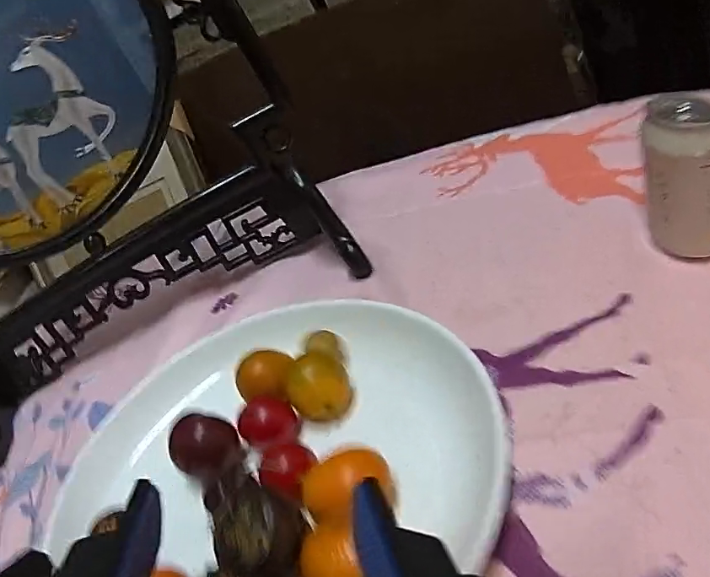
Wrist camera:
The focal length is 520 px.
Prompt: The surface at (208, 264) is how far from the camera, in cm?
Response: approx. 44.3 cm

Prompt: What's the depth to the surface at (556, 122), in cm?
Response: approx. 49.1 cm

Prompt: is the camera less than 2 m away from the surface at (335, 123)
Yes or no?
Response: yes

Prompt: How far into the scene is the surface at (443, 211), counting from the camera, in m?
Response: approx. 0.432 m

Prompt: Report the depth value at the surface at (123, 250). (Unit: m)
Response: approx. 0.411 m

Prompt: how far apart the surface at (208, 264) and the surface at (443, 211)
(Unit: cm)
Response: approx. 20.8 cm

